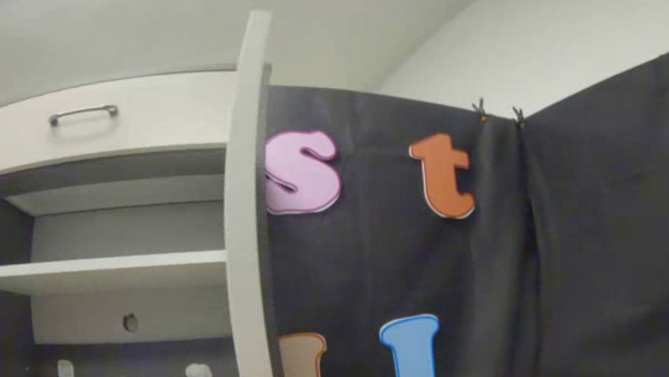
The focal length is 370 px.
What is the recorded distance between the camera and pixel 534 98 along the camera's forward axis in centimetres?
126.7

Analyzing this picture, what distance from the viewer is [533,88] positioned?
1.298 m

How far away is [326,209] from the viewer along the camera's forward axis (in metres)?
0.782

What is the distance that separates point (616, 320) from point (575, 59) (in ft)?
3.819

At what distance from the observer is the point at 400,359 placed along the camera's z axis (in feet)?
2.155

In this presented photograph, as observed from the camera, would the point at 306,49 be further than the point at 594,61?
Yes

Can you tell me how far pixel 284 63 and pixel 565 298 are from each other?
8.143ft

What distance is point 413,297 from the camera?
731 mm

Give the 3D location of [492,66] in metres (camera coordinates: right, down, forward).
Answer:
(0.754, -0.758, 1.624)

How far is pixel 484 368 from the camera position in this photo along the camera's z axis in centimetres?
67.1

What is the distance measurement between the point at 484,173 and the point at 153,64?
2266 mm

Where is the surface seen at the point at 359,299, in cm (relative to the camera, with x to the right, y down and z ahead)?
(4.9, 26.0, 70.4)

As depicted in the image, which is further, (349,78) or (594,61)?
(349,78)

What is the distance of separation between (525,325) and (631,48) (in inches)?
47.30

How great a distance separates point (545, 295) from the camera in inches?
30.11

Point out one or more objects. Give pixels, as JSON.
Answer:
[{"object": "handle", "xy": [84, 112]}]

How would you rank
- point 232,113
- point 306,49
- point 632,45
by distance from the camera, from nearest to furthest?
1. point 232,113
2. point 632,45
3. point 306,49

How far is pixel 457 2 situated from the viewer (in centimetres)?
203.2
